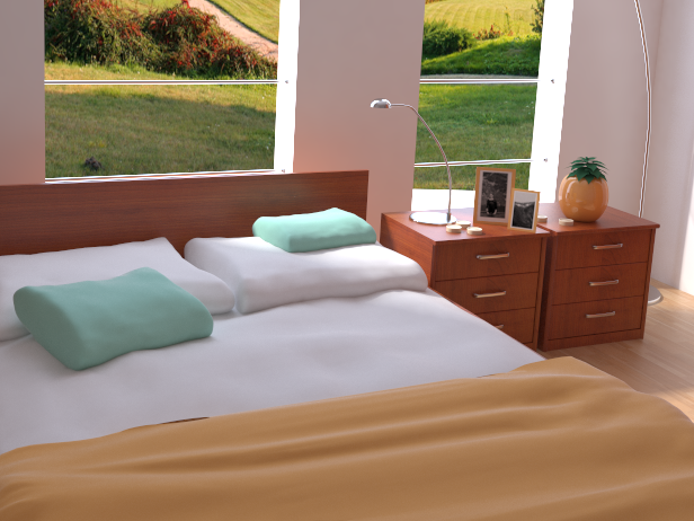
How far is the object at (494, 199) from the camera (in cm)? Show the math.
Endpoints: (494, 167), (494, 223)
Actual size ≈ 18.9 cm
Size in the image = 223 - 167 = 56 px
Focal length ≈ 1000 px
Depth = focal length × actual size / size in the image = 1000 × 18.9 / 56 = 337.5 cm
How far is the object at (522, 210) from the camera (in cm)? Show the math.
Endpoints: (526, 190), (522, 230)
Actual size ≈ 13.6 cm
Size in the image = √((526 - 522)² + (230 - 190)²) = 40 px
Depth = focal length × actual size / size in the image = 1000 × 13.6 / 40 = 340.0 cm
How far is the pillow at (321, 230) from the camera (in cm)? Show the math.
Endpoints: (254, 235), (366, 222)
Actual size ≈ 36.5 cm
Size in the image = √((366 - 254)² + (235 - 222)²) = 113 px
Depth = focal length × actual size / size in the image = 1000 × 36.5 / 113 = 323.0 cm
